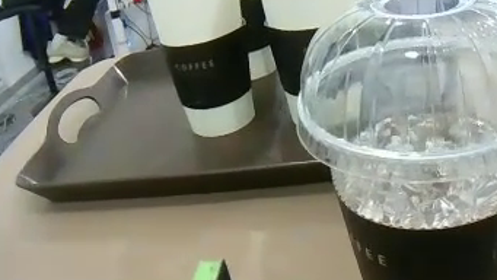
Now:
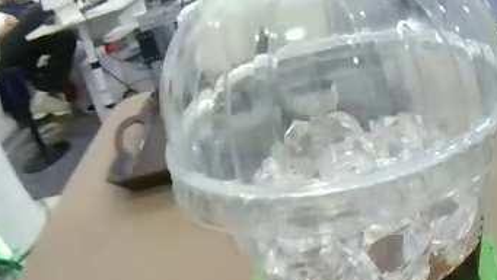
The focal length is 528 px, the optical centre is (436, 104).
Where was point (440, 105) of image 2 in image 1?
moved
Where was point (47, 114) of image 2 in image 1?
[63, 59]
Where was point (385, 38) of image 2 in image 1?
moved
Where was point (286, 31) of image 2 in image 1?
moved
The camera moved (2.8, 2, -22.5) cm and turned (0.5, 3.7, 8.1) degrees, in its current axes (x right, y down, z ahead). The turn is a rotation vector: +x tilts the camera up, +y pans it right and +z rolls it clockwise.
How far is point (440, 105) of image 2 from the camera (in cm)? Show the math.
Same point in image 1: it moved, so can't triangulate
Estimated depth ≈ 9.1 cm
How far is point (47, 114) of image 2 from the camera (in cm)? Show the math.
Same point in image 1: (63, 59)
Lens distortion: too large to triangulate
Estimated depth ≈ 280.9 cm
